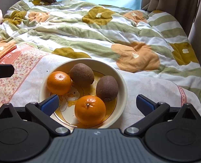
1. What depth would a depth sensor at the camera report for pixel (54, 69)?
about 300 mm
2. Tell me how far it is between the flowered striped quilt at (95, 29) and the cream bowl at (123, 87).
about 645 mm
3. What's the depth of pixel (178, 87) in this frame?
about 312 mm
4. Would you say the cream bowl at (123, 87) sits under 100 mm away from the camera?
no
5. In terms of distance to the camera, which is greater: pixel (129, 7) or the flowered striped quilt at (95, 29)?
pixel (129, 7)
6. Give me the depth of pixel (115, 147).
about 49 mm
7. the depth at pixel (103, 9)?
about 859 mm
